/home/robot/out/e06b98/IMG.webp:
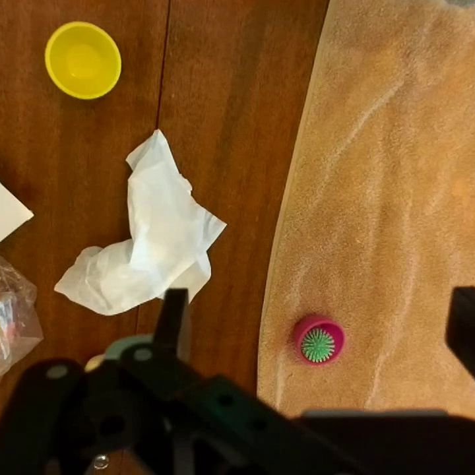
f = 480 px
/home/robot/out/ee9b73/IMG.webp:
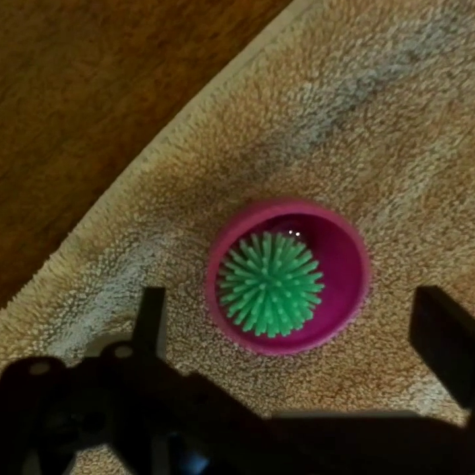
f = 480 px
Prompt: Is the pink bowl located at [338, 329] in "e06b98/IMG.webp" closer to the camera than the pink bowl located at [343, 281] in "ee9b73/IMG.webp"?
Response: no

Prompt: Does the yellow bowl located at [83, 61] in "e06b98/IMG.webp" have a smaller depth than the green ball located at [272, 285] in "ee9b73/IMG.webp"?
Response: no

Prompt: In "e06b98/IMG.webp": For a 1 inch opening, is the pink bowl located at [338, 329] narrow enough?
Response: no

